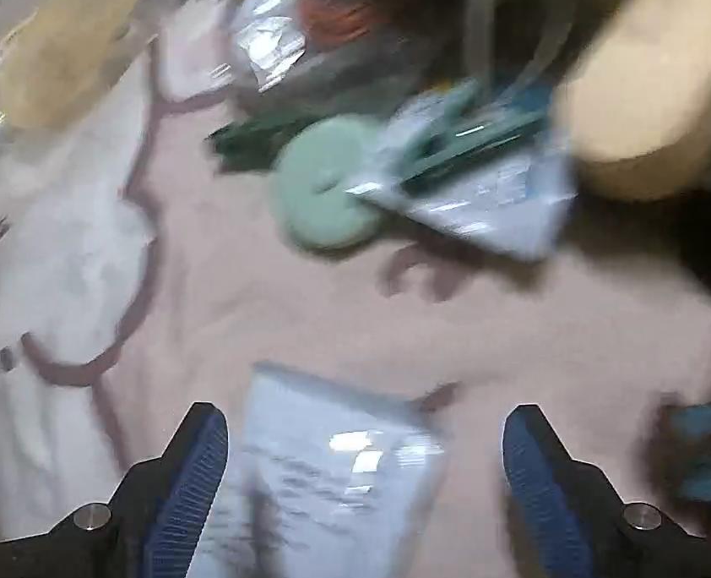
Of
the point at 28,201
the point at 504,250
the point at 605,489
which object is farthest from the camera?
the point at 28,201

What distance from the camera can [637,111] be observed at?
12.7 cm

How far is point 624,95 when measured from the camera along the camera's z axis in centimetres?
13.2

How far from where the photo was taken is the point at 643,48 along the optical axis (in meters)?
0.131

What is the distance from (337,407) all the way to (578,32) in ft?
0.500

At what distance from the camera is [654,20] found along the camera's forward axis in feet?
0.427

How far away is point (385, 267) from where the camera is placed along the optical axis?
0.188 metres

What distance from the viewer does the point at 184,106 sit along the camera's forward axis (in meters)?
0.265

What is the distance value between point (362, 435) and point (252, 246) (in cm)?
9.1

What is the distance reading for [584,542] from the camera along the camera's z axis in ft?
0.229

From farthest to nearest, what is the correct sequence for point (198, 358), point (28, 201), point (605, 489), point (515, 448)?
point (28, 201) > point (198, 358) > point (515, 448) > point (605, 489)

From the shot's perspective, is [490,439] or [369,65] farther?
[369,65]

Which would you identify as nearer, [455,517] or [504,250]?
[455,517]

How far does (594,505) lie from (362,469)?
0.316ft

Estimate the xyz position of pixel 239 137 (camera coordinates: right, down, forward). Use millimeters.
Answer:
(-52, -67, 221)

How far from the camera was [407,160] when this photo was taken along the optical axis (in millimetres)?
171

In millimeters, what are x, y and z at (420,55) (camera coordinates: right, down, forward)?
(25, -89, 184)

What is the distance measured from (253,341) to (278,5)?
0.485 feet

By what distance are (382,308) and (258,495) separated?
0.258ft

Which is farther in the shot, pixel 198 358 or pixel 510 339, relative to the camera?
pixel 198 358

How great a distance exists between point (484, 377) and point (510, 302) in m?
0.027

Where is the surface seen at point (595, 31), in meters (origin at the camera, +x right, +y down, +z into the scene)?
(0.081, -0.087, 0.148)

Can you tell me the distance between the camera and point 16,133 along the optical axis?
30.4cm
